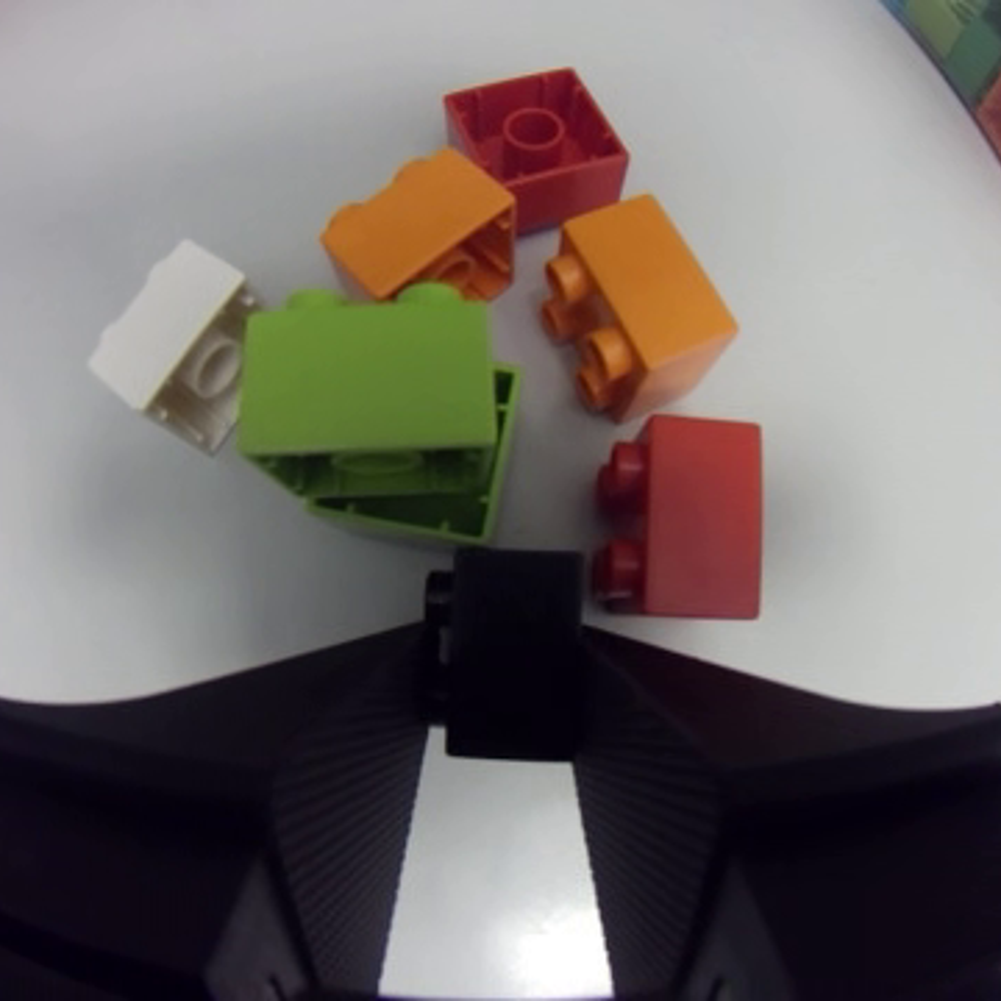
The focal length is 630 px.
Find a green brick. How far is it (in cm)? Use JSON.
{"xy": [368, 376], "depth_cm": 7.4}
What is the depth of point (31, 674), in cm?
11.5
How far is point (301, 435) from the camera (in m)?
0.07
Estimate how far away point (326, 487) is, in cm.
9.6
